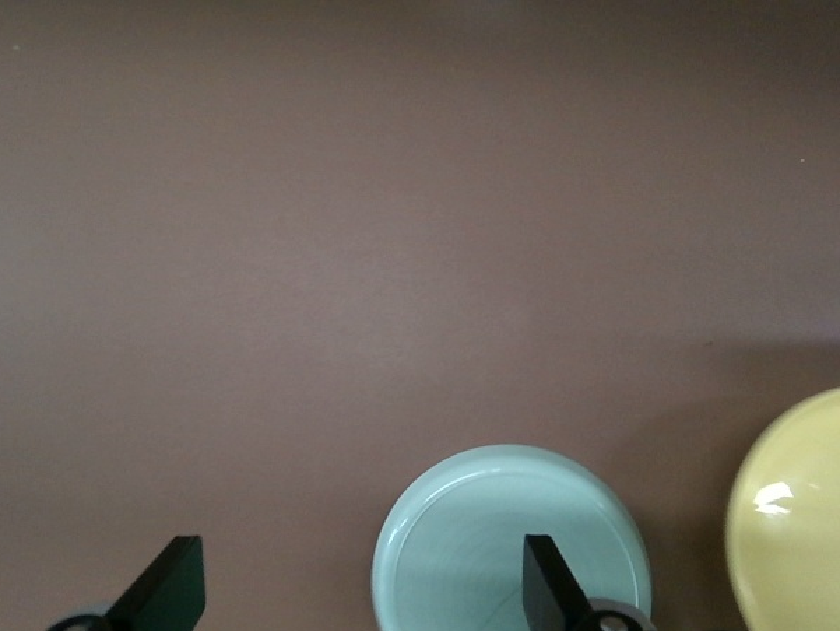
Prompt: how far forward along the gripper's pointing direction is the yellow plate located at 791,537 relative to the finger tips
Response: Along the gripper's pointing direction, the yellow plate located at 791,537 lies ahead of the fingertips by 138 millimeters.

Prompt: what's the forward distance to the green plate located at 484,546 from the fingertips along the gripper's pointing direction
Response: Moving straight along its axis, the tool tip reaches the level of the green plate located at 484,546 after 163 millimeters.

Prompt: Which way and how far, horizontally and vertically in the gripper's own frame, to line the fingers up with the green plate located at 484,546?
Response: To center the green plate located at 484,546 on the tool axis, the gripper moves 64 millimeters to the right and 78 millimeters down.

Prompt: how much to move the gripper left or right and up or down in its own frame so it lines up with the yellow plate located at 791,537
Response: To center the yellow plate located at 791,537 on the tool axis, the gripper moves 236 millimeters to the right and 62 millimeters down.

